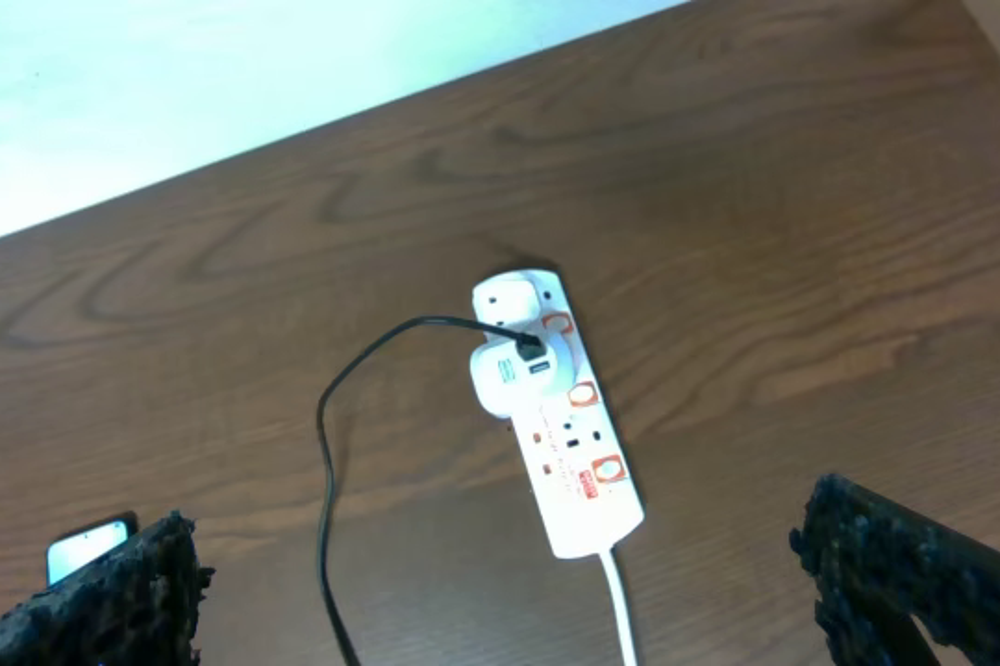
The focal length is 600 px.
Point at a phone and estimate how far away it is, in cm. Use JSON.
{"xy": [110, 528], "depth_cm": 47.1}
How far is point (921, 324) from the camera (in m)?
0.425
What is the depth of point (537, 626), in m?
0.409
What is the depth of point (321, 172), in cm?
54.7
